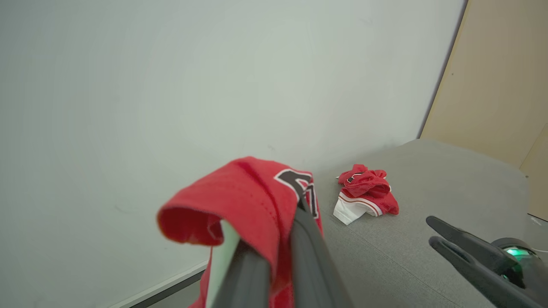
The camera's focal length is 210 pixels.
1. i need the depth for the seat seen at (432, 188)
Answer in cm.
Close to 66.1 cm.
2. Q: distance between the spot at pixel (51, 31) and the seat seen at (432, 188), in cm?
Just about 97.8 cm.
3. Is it the spot at pixel (355, 245) or the spot at pixel (67, 87) that's closer to the camera?
The nearer one is the spot at pixel (67, 87).
4. Kindly provide the distance between the spot at pixel (58, 58) and the spot at pixel (355, 245). Answer in cm.
I get 69.9 cm.
5. dist the spot at pixel (67, 87) to the spot at pixel (418, 189), in cm?
89.3 cm
